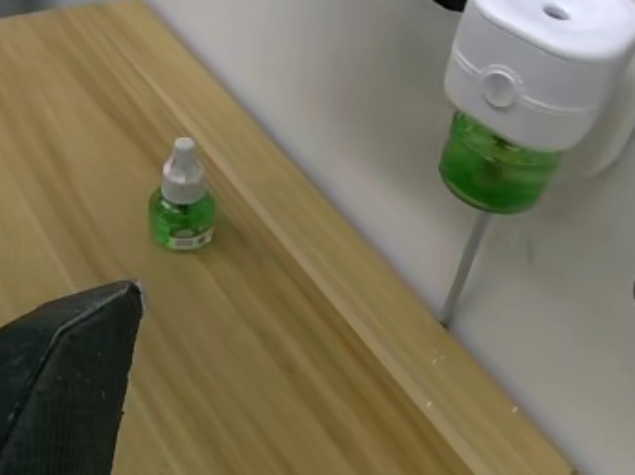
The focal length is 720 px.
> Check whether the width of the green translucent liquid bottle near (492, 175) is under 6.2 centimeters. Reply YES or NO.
YES.
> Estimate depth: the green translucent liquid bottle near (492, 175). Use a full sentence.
From the viewpoint of this photo, the green translucent liquid bottle near (492, 175) is 28.0 centimeters away.
